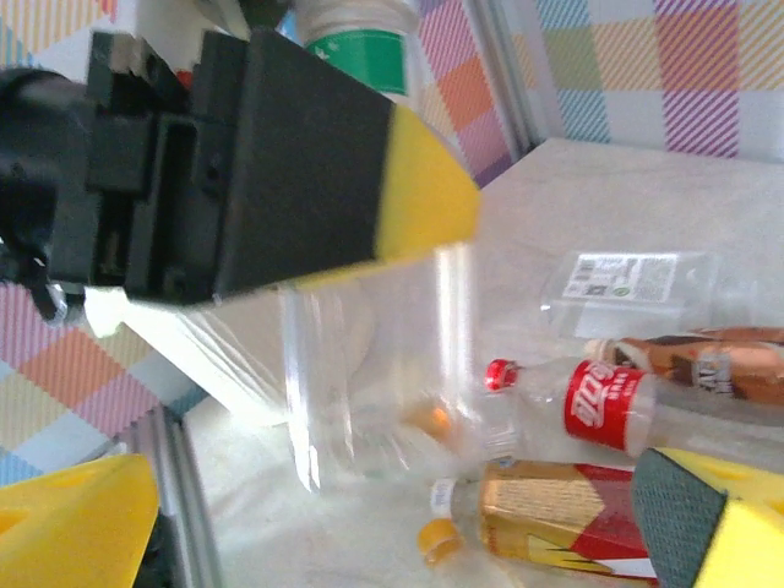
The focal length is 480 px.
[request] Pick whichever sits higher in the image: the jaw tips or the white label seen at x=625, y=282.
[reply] the white label seen at x=625, y=282
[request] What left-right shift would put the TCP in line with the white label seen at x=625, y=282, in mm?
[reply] 207 to the right
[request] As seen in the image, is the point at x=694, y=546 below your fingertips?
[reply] yes
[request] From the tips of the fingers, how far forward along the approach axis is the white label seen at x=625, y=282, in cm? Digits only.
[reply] 31.5
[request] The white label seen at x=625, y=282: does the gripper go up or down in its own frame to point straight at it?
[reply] down
